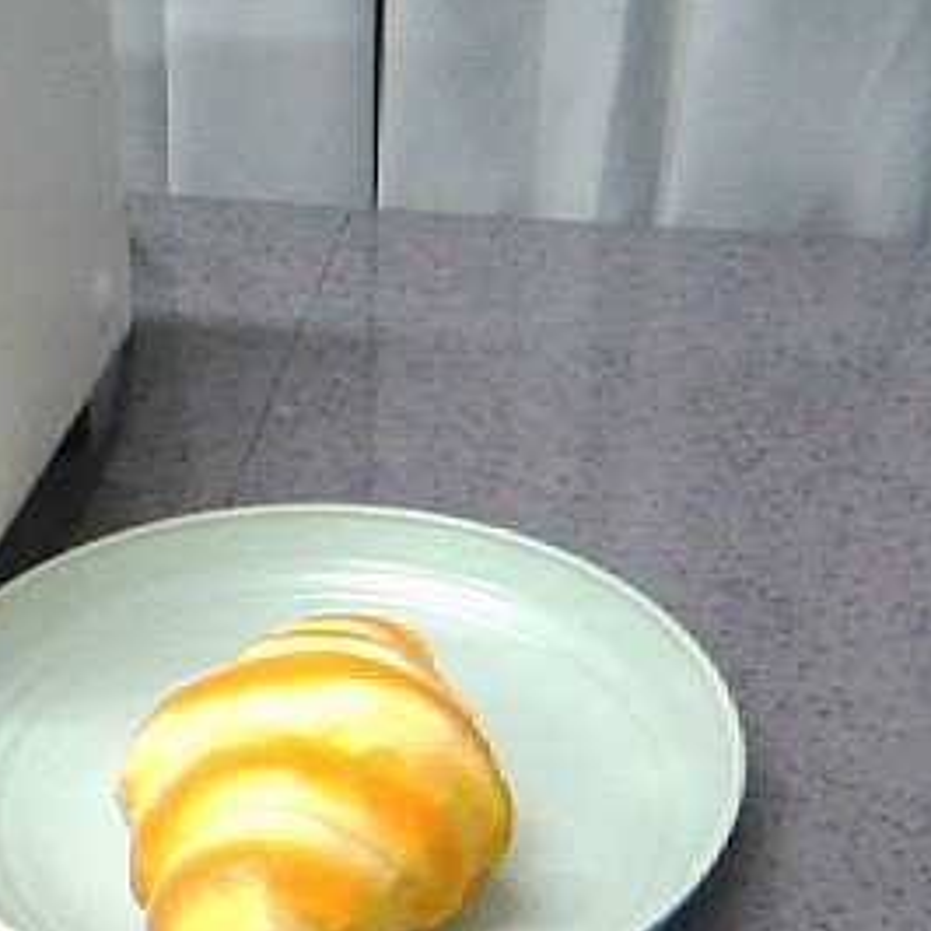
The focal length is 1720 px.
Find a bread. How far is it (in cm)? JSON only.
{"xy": [316, 803], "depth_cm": 32.9}
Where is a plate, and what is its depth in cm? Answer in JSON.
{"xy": [610, 722], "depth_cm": 43.1}
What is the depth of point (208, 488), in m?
0.547
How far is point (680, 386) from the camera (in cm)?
61.0
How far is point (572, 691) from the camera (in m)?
0.442
